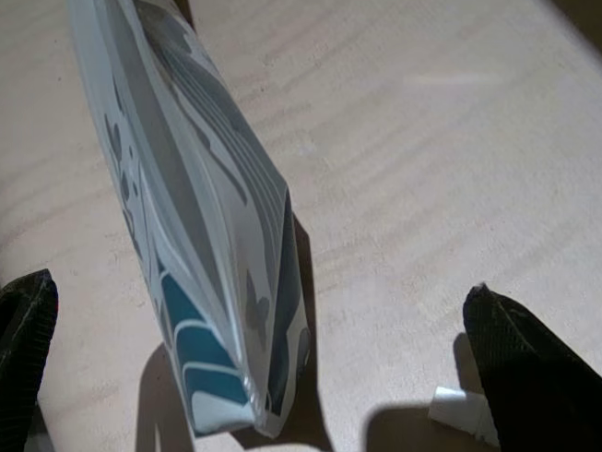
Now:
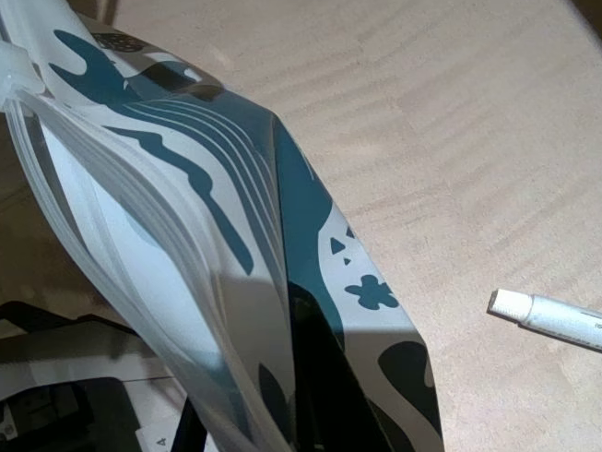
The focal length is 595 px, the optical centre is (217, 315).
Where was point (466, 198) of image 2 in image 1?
[398, 256]
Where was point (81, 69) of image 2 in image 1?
moved
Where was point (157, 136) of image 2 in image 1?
moved
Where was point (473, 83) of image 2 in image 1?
[408, 103]
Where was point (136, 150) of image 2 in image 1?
moved
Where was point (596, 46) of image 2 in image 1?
[577, 42]
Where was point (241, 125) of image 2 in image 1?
on the gripper
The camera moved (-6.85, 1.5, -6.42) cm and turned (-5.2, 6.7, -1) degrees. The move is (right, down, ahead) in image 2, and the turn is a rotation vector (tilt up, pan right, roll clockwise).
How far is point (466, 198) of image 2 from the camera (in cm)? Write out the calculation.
Match in image 1: (398, 256)
Lens distortion: small
Corrected for the turn = (398, 256) rotated by (5.2, -6.7, 1) degrees = (327, 206)
Parallax in x = 327 − 466 = -139 px
Pixels from centre = 327 − 217 = 110 px
Depth = (focal length × move right − pixels from centre × move ahead) / parallax = (595 × (-6.85) − 110 × (-6.42)) / (-139) = (-4075.75 − (-706.2)) / (-139) = -3369.55 / (-139) = 24.2 cm
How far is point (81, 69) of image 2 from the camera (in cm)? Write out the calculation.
Match in image 1: it moved, so can't triangulate
Estimated depth ≈ 10.0 cm
